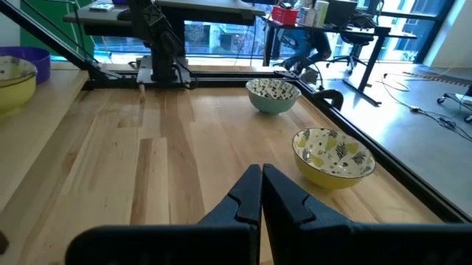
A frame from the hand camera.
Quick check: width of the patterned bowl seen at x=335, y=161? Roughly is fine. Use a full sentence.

The estimated width of the patterned bowl seen at x=335, y=161 is 118 mm.

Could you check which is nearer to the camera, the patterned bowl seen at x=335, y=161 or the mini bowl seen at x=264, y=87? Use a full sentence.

For the patterned bowl seen at x=335, y=161 versus the mini bowl seen at x=264, y=87, closer to the camera is the patterned bowl.

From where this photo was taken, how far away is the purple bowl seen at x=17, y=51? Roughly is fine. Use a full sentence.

The camera is separated from the purple bowl seen at x=17, y=51 by 456 mm.

